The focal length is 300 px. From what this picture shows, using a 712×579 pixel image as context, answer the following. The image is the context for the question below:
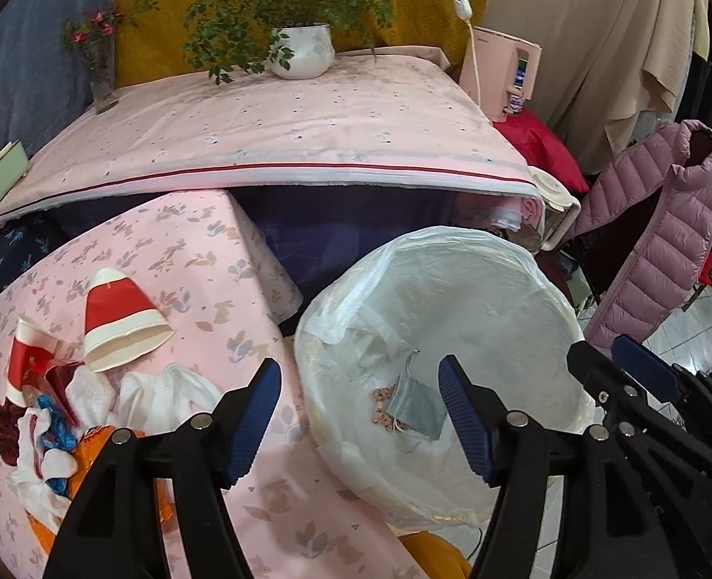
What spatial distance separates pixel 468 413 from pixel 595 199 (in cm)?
83.3

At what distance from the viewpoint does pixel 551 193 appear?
50.8 centimetres

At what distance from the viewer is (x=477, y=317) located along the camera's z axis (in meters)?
0.34

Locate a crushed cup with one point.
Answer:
(28, 355)

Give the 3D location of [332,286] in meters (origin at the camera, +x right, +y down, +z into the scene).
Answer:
(-0.019, -0.003, 0.243)

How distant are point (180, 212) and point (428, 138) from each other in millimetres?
352

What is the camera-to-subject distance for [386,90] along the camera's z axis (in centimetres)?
52.4

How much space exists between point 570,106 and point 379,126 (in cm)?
85.4

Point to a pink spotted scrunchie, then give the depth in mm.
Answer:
(382, 403), 409 mm

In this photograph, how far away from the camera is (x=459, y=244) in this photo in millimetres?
278

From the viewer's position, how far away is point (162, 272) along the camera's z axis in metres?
0.26

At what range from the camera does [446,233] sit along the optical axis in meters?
0.27

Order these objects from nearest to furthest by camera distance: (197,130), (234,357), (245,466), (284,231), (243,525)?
(245,466) < (243,525) < (234,357) < (197,130) < (284,231)

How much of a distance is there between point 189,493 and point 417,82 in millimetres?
781

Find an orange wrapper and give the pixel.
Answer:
(86,458)

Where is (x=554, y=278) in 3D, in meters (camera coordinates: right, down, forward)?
(0.506, -0.026, 0.645)

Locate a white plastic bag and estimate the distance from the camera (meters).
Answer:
(454, 257), 0.290 meters

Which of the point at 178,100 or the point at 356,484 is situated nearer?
the point at 356,484

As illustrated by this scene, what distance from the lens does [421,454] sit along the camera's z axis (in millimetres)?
372

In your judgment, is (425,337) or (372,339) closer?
(372,339)

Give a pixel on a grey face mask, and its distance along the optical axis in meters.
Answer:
(416, 406), 0.413 meters

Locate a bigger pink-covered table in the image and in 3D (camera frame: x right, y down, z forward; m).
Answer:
(270, 126), at (-0.130, -0.245, 0.391)

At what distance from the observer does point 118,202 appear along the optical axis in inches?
13.62
